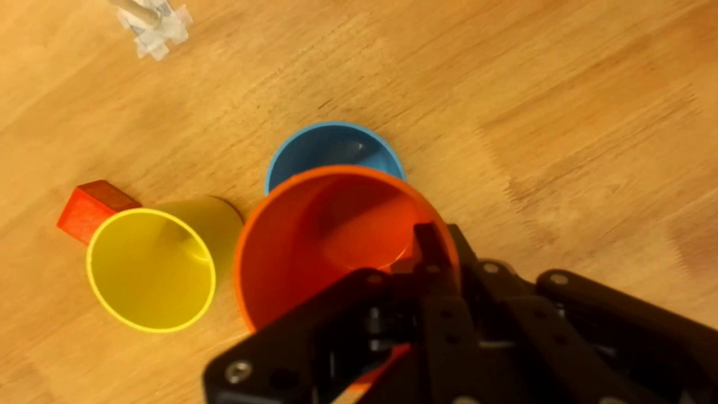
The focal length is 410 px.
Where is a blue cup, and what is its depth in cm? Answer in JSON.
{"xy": [312, 155], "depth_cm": 26.9}
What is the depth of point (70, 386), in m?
0.369
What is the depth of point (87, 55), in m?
0.298
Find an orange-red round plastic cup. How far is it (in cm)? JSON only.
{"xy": [330, 225], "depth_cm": 20.6}
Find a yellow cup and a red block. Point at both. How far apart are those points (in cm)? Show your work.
Yellow cup: pixel (160, 251), depth ≈ 30.3 cm
Red block: pixel (98, 200), depth ≈ 29.3 cm
Difference in the image plane ≈ 5.5 cm
Depth difference = 30.3 − 29.3 = 1.0 cm
Total distance = √(difference in the image plane² + depth difference²) = √(5.5² + 1.0²) = 5.6 cm
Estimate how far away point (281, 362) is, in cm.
8.8
